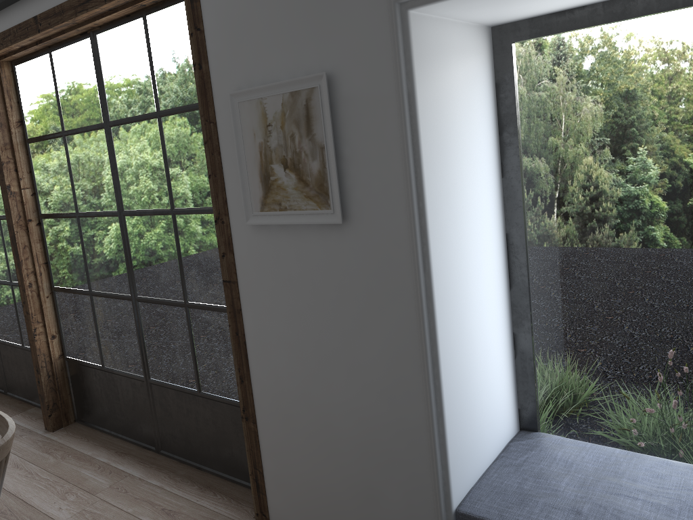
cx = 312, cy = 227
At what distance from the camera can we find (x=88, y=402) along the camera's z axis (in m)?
3.50

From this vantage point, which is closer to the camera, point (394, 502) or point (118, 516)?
point (394, 502)

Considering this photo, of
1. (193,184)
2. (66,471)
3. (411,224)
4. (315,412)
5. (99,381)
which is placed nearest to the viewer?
(411,224)

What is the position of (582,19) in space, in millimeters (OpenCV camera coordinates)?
(862, -664, 1911)

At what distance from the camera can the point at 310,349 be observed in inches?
82.9

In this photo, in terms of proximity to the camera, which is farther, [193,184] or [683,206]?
[193,184]

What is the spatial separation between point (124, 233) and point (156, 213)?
297 mm

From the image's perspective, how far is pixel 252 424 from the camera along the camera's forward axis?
93.3 inches

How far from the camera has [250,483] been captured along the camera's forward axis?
269 centimetres

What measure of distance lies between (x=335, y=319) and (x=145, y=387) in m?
1.50

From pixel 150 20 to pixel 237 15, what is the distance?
69 centimetres

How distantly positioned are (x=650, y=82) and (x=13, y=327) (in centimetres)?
385

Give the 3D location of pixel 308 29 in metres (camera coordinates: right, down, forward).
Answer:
(-0.01, -0.62, 1.87)

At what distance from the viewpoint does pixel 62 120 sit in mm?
3130

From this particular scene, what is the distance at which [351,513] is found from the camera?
2.12 m

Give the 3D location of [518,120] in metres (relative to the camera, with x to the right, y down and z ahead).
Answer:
(0.72, -0.38, 2.10)

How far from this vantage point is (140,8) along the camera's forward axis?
255cm

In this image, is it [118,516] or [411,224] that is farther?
[118,516]

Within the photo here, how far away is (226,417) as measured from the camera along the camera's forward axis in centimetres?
271

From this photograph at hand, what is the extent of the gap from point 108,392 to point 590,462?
246 cm

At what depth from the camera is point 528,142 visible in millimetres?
2095

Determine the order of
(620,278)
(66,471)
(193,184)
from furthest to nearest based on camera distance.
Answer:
1. (66,471)
2. (193,184)
3. (620,278)

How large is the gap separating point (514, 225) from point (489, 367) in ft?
1.69
